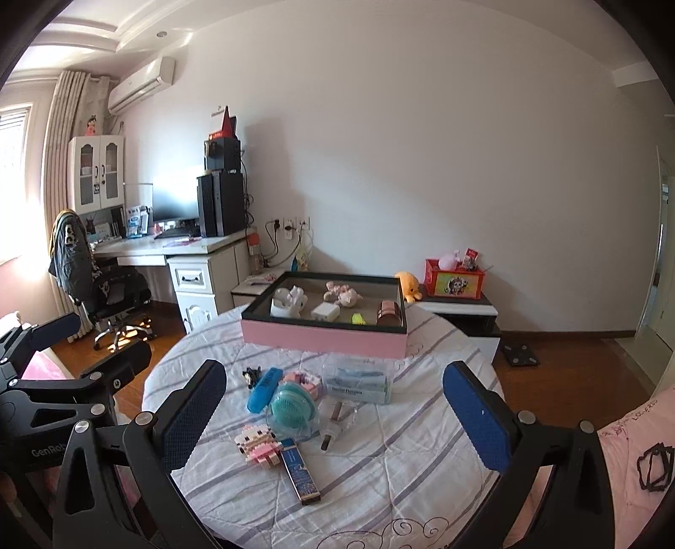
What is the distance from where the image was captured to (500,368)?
4.463 feet

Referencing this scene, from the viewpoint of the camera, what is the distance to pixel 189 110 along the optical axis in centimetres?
142.4

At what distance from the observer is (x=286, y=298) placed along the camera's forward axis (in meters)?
0.538

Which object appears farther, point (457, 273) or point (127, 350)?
point (457, 273)

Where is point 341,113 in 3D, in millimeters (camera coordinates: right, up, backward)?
(57, 1070, -1324)

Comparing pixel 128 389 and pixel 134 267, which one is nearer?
pixel 128 389

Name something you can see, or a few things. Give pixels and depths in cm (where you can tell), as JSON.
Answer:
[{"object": "pink box", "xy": [323, 336], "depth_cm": 41.6}, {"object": "clear plastic case", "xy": [359, 382]}, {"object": "yellow plush", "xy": [407, 286]}, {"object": "red box", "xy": [454, 284], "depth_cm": 135.9}, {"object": "teal round fan", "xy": [291, 404], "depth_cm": 25.1}, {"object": "dark slim box", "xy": [302, 477], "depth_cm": 20.2}]

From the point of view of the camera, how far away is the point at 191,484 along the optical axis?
183 mm

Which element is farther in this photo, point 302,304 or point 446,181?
point 446,181

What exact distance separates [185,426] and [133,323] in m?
2.370

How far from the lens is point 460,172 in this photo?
52.23 inches

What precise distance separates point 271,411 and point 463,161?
1.626 metres

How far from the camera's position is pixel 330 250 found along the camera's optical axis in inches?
64.43

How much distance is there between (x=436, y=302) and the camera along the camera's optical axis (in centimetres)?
133.0

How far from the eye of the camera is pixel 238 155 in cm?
139.4

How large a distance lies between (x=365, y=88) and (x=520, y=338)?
2057 millimetres

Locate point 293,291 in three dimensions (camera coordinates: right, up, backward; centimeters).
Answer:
(-8.1, -0.5, -53.8)

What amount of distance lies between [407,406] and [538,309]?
1.889 m
